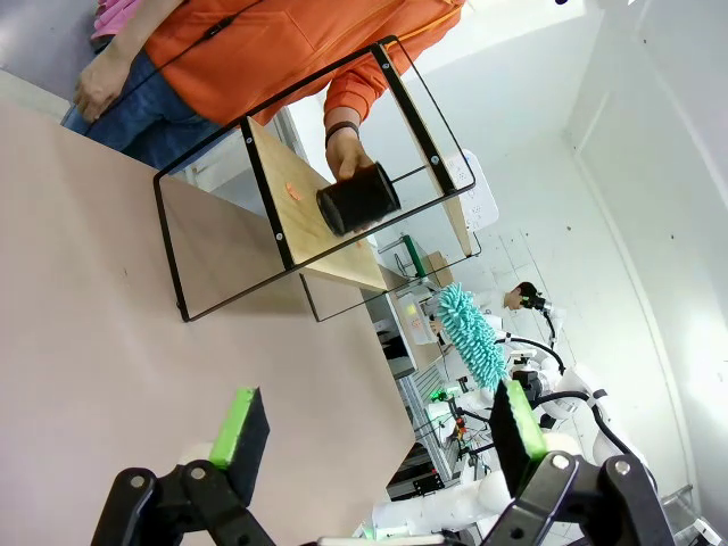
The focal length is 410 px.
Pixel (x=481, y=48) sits 2004 mm from the camera.
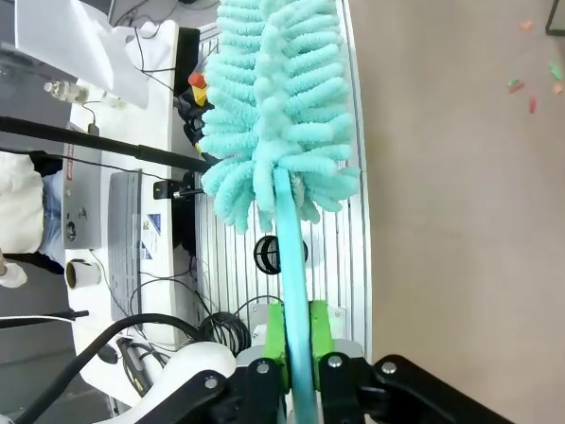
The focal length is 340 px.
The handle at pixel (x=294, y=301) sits 124 mm from the camera.
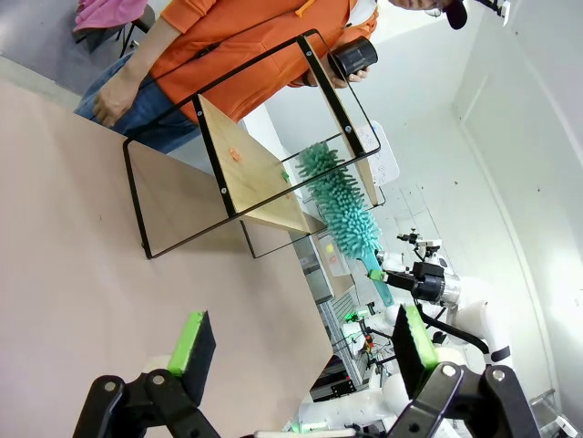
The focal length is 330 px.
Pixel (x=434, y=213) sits 3643 mm from the camera.
